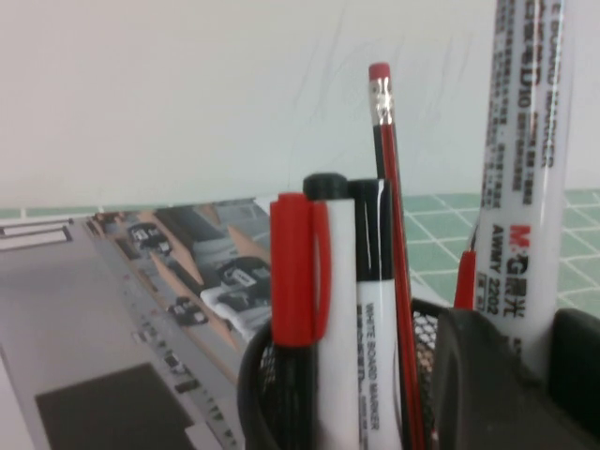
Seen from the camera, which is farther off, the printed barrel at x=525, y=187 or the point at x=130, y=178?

The point at x=130, y=178

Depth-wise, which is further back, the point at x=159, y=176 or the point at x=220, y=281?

The point at x=159, y=176

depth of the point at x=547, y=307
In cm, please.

11.1 cm

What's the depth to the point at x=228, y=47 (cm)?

36.8 cm

